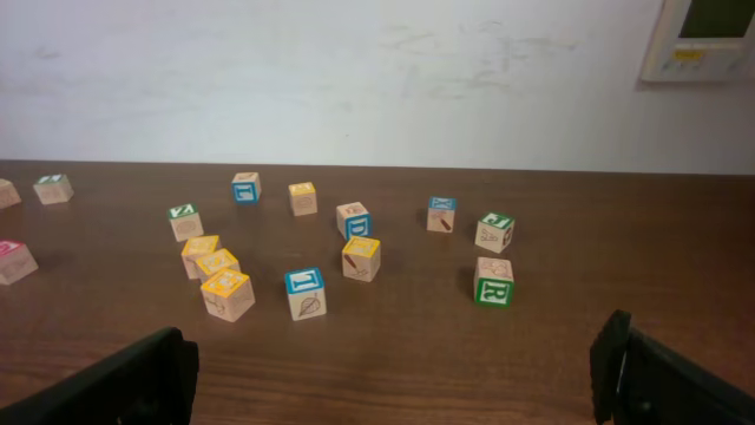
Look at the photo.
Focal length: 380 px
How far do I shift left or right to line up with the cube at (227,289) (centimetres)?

12.7 centimetres left, approximately.

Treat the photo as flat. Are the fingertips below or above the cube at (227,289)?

In the photo, the fingertips are below the cube at (227,289).

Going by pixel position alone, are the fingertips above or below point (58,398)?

The fingertips appear above point (58,398) in the image.

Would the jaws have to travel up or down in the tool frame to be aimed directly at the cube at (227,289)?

Go down.

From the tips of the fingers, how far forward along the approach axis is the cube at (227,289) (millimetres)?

About 196 millimetres, forward only.

